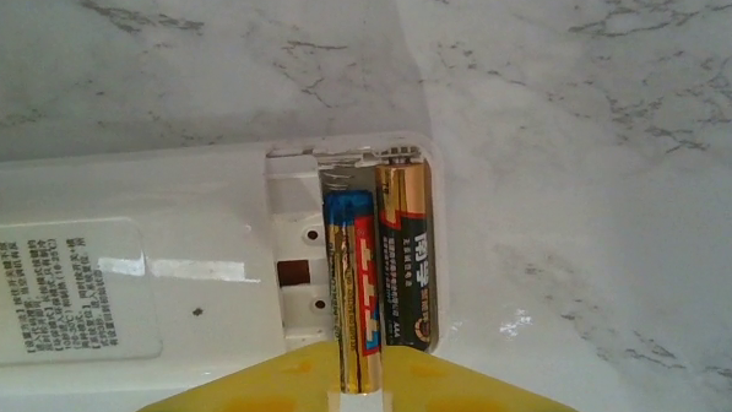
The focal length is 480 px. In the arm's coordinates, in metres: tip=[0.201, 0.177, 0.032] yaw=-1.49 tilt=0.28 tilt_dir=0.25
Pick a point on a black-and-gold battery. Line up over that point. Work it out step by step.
Black-and-gold battery: pixel (408, 258)
Spot straight below the gripper: (364, 347)
Gap right in the image ≈ 0.010 m
Gap up in the image ≈ 0.018 m
Image right, in the arm's axes = (cos(yaw), sin(yaw)) = (cos(-1.49), sin(-1.49)) = (0.081, -0.997)
Image up, in the arm's axes = (-sin(yaw), cos(yaw)) = (0.997, 0.081)
Move = gap right · image right + gap up · image up = 0.010 · (0.081, -0.997) + 0.018 · (0.997, 0.081) = (0.019, -0.009) m
New position = tip + move = (0.201, 0.177) + (0.019, -0.009) = (0.220, 0.168) m
Length of the move = √(0.019² + (-0.009)²) = 0.021 m
Lined up before moving (within 0.02 m)? 0.021 ≥ 0.02, so no
